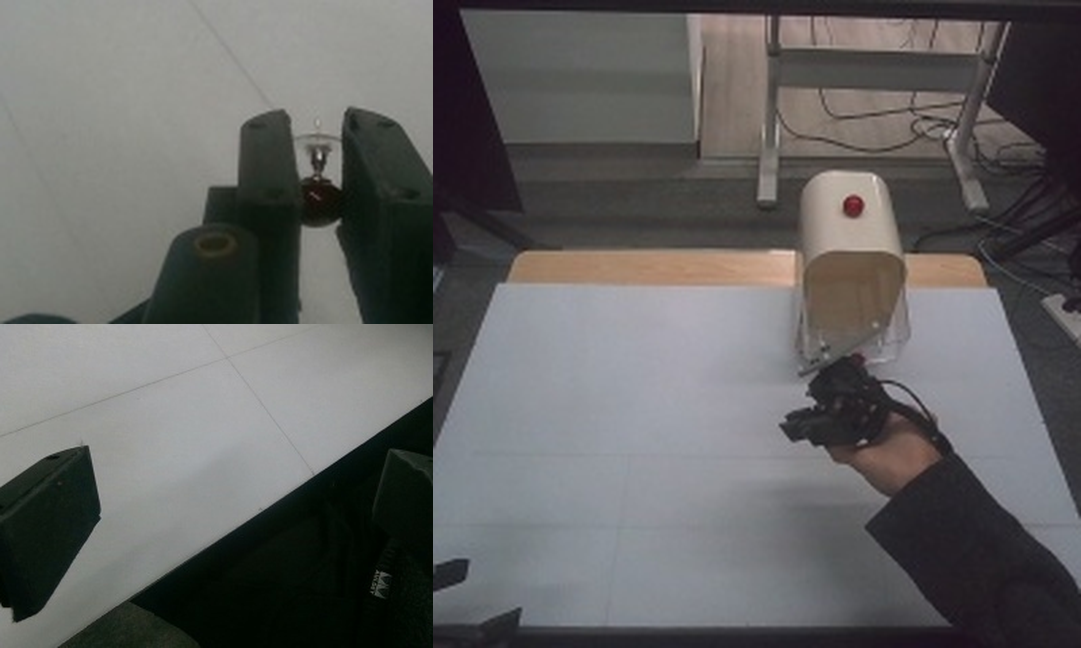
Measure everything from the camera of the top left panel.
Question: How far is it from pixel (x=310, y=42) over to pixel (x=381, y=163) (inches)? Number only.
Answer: 5.8

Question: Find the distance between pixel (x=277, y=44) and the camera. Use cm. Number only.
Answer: 22.5

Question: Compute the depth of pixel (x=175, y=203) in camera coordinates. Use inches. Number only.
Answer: 8.5

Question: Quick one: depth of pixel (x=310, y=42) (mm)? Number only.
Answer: 222

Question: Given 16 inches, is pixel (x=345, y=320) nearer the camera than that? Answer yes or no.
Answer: yes

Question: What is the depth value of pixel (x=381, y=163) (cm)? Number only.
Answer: 8.3

